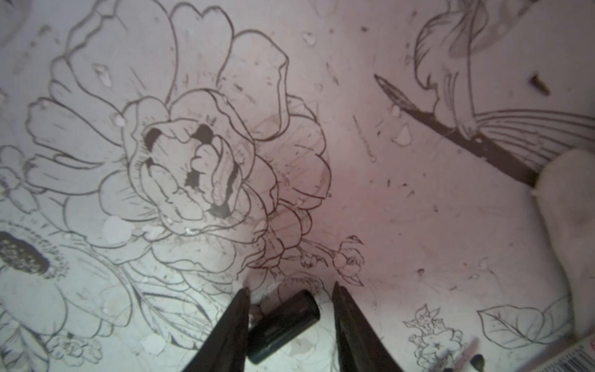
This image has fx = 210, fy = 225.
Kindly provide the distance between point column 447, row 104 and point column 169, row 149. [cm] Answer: 10.6 centimeters
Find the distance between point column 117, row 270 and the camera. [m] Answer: 0.091 meters
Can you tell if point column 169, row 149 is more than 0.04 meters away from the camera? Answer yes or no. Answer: Yes
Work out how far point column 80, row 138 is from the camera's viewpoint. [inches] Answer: 3.0 inches
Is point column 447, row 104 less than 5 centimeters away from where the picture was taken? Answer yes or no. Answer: No
